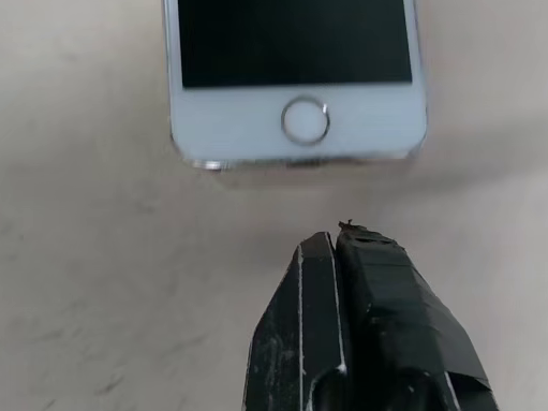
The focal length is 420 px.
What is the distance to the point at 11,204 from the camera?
4.00 inches

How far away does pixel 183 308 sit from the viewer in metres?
0.104

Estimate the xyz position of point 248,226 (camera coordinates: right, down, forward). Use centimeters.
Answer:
(-0.6, 0.5, 10.6)

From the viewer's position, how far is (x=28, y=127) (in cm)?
10.3

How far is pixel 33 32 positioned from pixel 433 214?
0.108 meters

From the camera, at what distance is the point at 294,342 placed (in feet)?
0.199

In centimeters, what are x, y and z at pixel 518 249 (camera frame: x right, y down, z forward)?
(6.9, 1.2, 11.5)

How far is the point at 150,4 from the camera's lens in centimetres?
10.2

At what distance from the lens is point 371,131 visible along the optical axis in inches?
3.88

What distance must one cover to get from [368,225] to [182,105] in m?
0.054

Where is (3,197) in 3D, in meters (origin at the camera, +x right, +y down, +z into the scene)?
(-0.064, -0.002, 0.102)

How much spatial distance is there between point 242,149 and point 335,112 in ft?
0.075

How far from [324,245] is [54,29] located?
0.267 ft

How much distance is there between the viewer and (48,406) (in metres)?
0.100

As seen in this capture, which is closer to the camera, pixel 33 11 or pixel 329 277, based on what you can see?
pixel 329 277

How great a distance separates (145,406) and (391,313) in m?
0.070

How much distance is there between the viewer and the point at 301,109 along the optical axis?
0.317ft

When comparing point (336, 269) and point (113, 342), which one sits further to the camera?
point (113, 342)

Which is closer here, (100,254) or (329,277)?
(329,277)

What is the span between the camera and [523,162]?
0.377 ft
